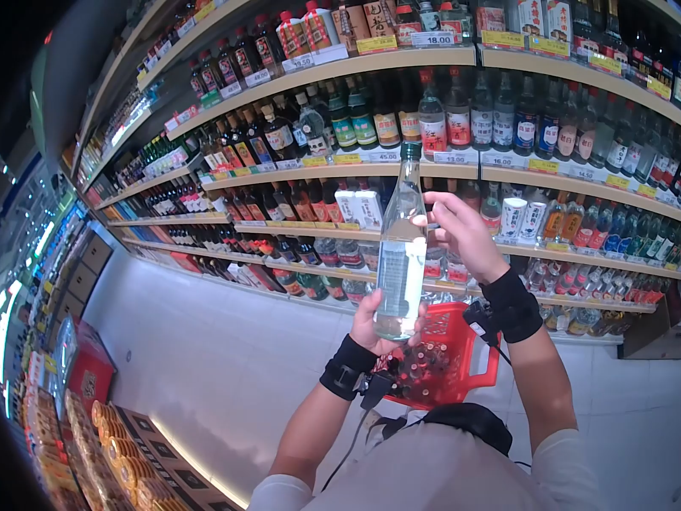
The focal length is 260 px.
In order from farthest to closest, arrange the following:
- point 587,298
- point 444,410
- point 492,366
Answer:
point 587,298, point 492,366, point 444,410

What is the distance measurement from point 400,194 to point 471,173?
1.475 feet

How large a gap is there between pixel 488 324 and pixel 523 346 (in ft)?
0.207

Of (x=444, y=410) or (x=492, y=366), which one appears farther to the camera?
(x=492, y=366)

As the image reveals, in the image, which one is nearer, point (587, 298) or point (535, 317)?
point (535, 317)

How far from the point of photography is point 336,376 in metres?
0.385

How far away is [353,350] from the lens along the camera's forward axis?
39.4 cm

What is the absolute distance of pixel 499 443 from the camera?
0.379m

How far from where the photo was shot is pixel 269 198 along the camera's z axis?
48.28 inches

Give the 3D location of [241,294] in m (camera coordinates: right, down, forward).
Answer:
(-1.005, 0.381, 2.500)

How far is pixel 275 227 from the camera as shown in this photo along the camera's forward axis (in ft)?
4.355

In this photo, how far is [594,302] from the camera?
0.802 meters

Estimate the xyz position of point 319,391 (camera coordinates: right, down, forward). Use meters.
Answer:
(-0.038, 0.215, 0.378)

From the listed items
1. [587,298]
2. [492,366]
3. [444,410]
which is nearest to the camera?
[444,410]

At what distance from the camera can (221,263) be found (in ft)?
7.386

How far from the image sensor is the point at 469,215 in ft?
1.032

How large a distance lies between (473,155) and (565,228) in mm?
449

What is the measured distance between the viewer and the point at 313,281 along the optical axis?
180.0 centimetres

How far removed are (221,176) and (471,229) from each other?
1129mm

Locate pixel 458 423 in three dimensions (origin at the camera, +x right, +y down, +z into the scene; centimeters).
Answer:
(25.0, 37.2, 45.2)

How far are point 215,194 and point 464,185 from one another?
1.238 meters

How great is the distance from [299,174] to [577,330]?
5.395 ft
